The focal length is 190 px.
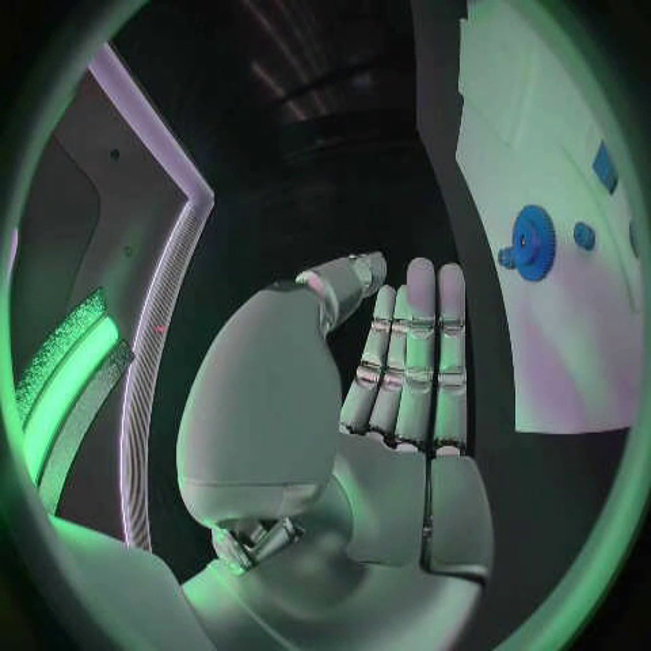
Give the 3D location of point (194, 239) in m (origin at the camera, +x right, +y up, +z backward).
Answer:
(-1.087, 0.562, -1.205)

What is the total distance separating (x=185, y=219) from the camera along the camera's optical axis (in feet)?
3.713

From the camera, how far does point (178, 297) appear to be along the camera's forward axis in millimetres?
1110

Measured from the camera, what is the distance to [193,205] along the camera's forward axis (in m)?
1.171

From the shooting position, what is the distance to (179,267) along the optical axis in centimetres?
112.4

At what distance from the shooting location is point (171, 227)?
42.75 inches

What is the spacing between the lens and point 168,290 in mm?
1064

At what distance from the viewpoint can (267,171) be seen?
3.669 feet

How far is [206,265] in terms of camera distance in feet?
3.489

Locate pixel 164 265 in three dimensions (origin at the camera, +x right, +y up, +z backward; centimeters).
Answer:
(-123.4, 36.6, -103.6)

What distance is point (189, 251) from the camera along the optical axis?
3.861 ft
